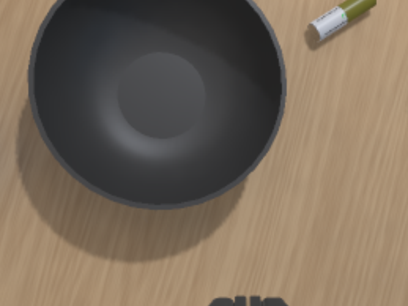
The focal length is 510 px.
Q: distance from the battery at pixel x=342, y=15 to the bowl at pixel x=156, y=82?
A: 135mm
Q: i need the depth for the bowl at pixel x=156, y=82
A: 343mm
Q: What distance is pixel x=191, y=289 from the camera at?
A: 342mm
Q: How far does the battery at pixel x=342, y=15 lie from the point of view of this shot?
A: 346mm
